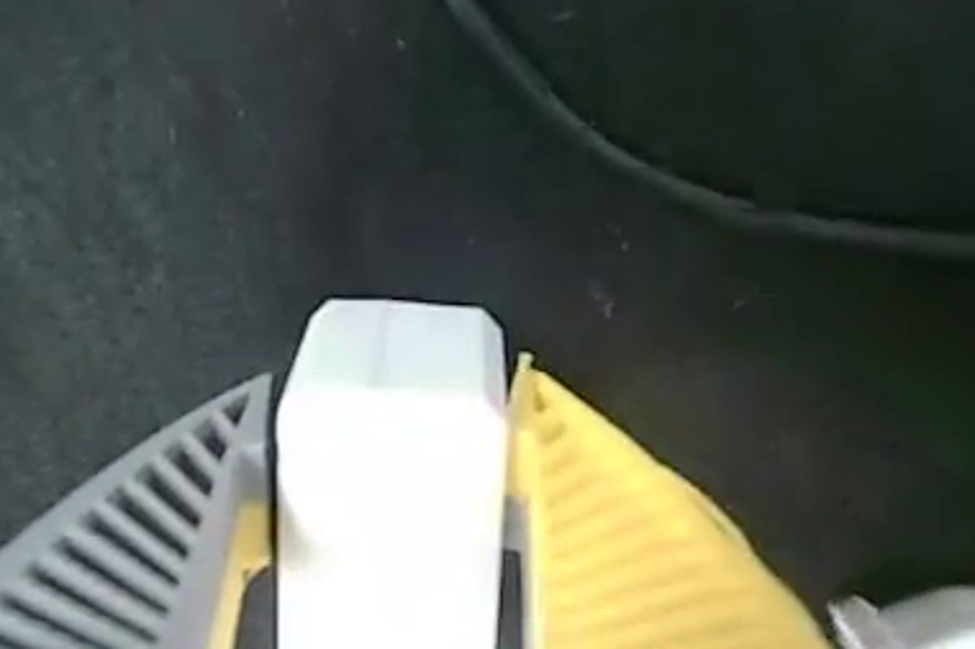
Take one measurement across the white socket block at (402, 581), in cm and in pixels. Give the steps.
Actual size ~ 2.2 cm
Edge pixels: (275, 581), (499, 581)
Size in pixels = 499 - 275 = 224 px
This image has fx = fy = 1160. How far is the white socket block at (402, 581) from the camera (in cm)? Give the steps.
Distance from the camera = focal length * actual size / size in pixels = 1160 * 2.2 / 224 = 11.4 cm
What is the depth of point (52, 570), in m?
0.094
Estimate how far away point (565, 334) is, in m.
0.121
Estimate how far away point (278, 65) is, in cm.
11.3
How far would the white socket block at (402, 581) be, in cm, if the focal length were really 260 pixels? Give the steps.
Distance from the camera = focal length * actual size / size in pixels = 260 * 2.2 / 224 = 2.6 cm
